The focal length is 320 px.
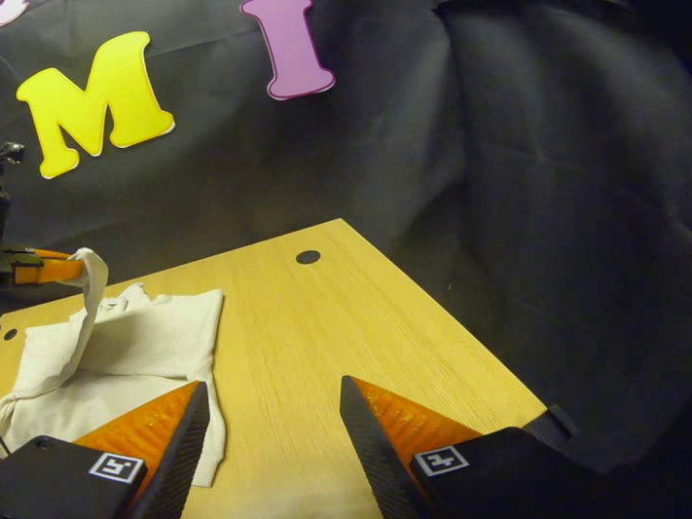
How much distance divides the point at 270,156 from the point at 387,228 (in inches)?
14.36

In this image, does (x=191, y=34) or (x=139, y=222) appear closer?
(x=191, y=34)

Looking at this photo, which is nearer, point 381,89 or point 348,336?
point 348,336

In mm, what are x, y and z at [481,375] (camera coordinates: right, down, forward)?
(181, 163, 348)

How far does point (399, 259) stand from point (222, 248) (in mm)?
471

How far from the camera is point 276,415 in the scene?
32.5 cm

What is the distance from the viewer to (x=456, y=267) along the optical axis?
87.6 cm

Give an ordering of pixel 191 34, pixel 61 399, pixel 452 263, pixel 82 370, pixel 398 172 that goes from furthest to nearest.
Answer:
pixel 452 263 → pixel 398 172 → pixel 191 34 → pixel 82 370 → pixel 61 399

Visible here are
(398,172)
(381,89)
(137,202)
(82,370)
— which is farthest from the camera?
(398,172)

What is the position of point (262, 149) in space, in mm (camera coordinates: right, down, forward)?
(-175, -275, 629)

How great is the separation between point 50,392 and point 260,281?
1.570ft

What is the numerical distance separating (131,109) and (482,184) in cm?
82.7

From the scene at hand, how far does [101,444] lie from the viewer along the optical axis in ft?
0.21

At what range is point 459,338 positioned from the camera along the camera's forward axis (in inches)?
16.24

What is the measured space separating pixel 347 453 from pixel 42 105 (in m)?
0.90

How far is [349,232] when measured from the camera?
0.75 m

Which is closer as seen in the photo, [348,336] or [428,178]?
[348,336]

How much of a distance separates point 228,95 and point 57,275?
0.52 meters

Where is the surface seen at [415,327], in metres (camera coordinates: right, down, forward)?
(0.105, 0.112, 0.446)

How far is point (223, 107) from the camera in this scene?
54.2cm

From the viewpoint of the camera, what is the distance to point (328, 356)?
41.2cm

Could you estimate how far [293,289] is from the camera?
1.855 ft

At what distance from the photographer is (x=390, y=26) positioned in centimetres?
56.7
